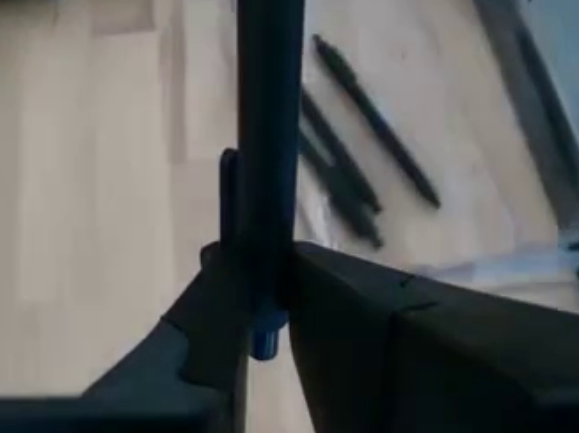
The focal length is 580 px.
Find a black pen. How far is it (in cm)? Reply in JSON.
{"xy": [333, 59], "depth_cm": 40.9}
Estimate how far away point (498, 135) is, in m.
0.391
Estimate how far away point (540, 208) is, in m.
0.367
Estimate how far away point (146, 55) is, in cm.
41.3
